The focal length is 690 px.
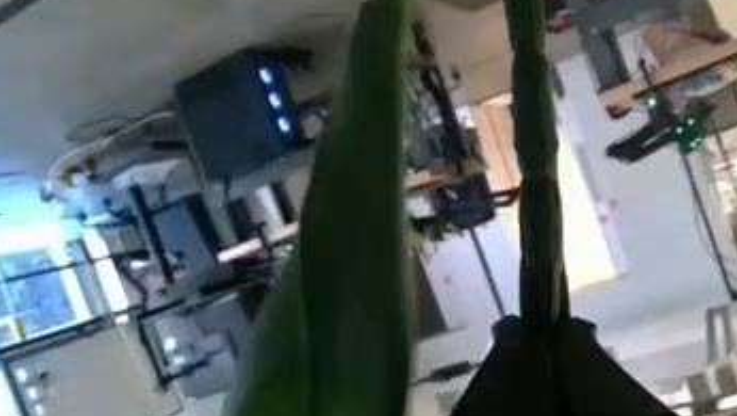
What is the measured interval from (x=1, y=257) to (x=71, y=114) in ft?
5.923

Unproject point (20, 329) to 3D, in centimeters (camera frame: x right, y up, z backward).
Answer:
(-209.6, -75.1, -453.4)

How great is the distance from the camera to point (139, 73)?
9.936ft

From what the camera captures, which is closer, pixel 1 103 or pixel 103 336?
pixel 1 103

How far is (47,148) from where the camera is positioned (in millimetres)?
3558

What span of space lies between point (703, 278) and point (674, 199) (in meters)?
0.468

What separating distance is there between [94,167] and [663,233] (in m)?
2.957

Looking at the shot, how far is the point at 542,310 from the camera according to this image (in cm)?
10.0

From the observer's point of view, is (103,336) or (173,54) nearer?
(173,54)

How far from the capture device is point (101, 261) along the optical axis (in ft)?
14.817

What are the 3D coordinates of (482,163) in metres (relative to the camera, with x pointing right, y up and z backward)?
(0.614, 0.236, -3.609)

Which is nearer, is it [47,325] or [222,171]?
[222,171]

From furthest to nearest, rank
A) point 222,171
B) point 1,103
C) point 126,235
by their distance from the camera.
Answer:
point 126,235, point 222,171, point 1,103

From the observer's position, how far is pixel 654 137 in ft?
9.109

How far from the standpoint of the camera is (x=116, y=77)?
9.844 feet

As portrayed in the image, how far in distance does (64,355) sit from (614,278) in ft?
11.595

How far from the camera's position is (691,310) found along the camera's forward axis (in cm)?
344.0

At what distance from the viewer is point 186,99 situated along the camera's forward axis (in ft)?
10.835

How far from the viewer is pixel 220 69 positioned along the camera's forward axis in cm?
321.4

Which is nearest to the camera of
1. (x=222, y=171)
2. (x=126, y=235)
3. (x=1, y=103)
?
(x=1, y=103)

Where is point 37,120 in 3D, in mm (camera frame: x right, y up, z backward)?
(-1379, 365, -3167)

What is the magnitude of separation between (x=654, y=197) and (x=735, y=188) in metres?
0.392

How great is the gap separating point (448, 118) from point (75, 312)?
282.9 centimetres
